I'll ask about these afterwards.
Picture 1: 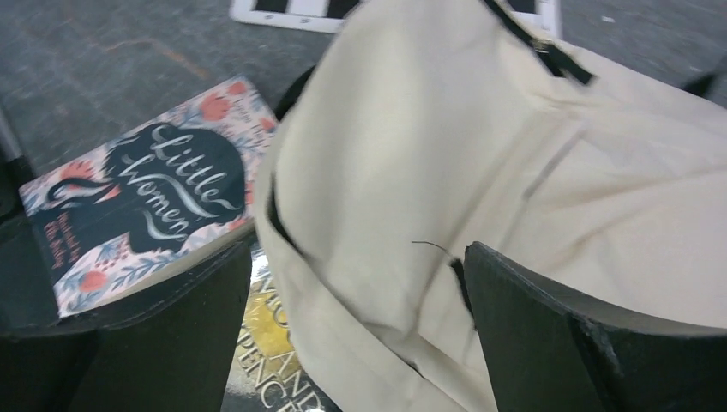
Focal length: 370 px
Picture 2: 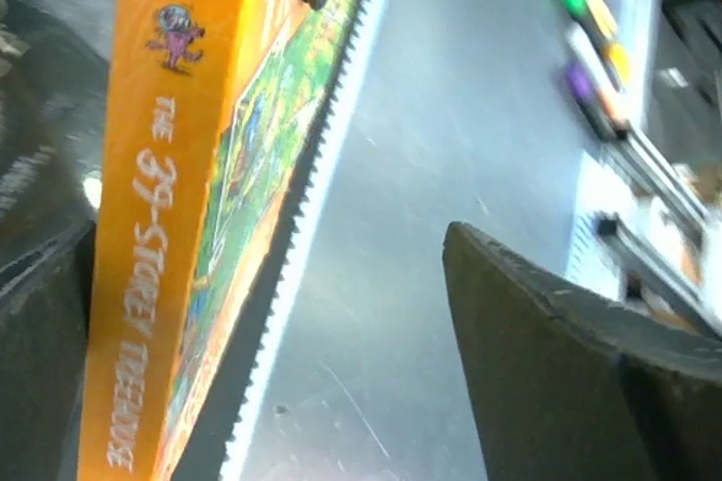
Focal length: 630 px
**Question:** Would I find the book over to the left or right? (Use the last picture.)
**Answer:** left

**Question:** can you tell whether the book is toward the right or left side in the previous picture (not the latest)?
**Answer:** left

